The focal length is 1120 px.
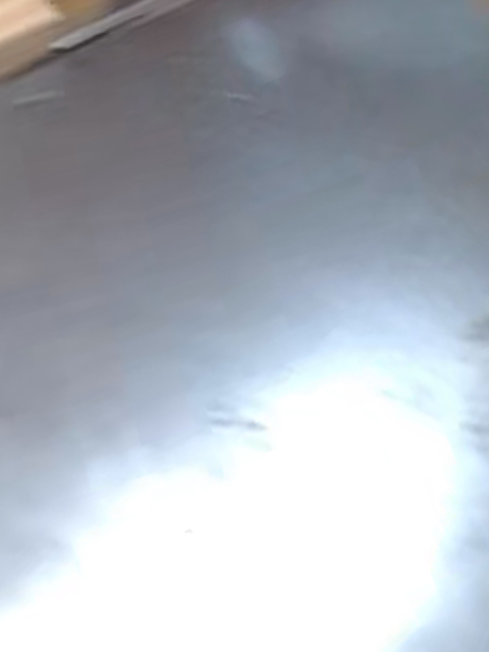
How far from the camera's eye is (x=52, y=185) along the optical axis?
639 mm

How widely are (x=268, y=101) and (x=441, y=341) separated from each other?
17.2 centimetres

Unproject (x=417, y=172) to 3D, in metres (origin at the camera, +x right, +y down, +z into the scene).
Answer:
(0.102, -0.091, 0.666)

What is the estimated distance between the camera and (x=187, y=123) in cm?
65.7

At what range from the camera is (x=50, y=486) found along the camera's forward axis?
592mm

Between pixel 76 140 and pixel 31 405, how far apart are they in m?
0.156

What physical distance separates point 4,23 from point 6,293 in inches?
6.03

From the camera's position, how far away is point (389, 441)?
62.5 centimetres

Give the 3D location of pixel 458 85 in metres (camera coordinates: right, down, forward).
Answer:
(0.131, -0.147, 0.681)

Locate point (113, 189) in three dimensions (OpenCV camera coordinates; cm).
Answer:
(-7.6, -7.9, 64.6)

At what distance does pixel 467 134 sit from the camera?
674 millimetres

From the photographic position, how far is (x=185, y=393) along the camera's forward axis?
2.025 ft

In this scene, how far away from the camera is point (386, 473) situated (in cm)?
62.1

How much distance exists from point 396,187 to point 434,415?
13.3 cm

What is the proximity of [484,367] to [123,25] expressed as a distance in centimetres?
29.2

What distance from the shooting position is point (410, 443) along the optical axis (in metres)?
0.626

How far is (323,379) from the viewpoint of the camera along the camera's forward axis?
0.628 m

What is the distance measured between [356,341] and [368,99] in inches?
5.93
